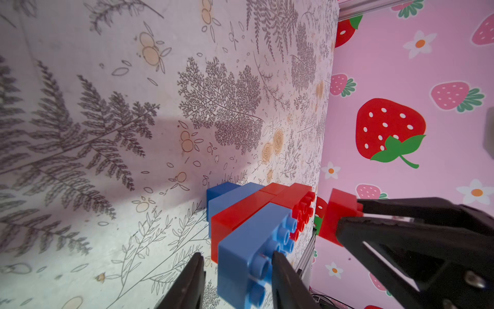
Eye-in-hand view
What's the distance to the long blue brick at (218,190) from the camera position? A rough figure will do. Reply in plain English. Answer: 16 cm, roughly.
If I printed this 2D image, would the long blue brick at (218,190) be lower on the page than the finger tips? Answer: No.
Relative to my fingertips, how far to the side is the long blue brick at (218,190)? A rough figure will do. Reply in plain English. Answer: Approximately 2 cm left.
